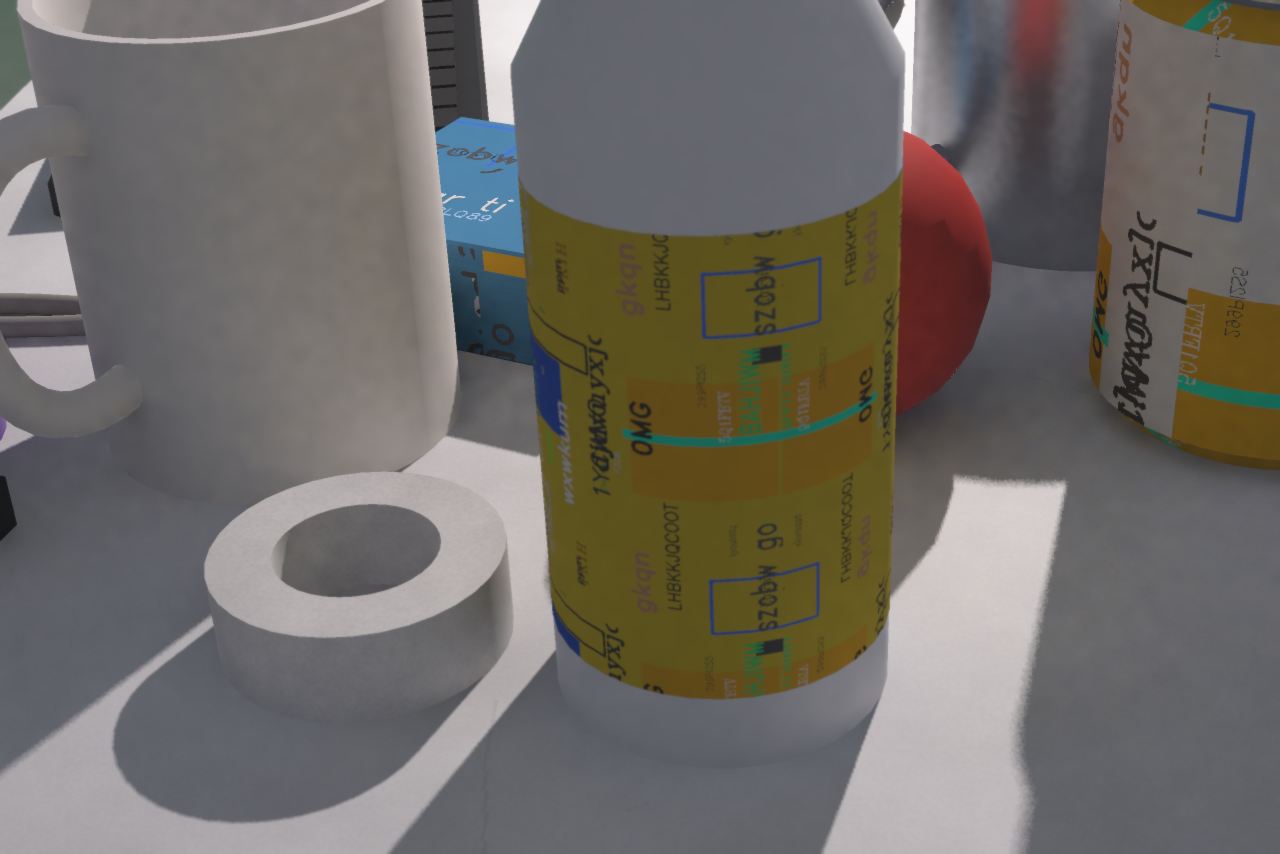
Give the depth of the spot at (443, 274) relative to the camera. No need to be exact. Reply in plain English.
It's roughly 415 millimetres from the lens.

Give the depth of the spot at (902, 288) relative to the camera. No need to be exact. Reply in plain English.
It's roughly 380 millimetres from the lens.

Give the depth of the spot at (817, 380) relative to the camera. No need to be exact. Reply in plain English.
It's roughly 286 millimetres from the lens.

Give the depth of the spot at (493, 356) relative to the camera. No need to be exact. Reply in plain English.
It's roughly 457 millimetres from the lens.

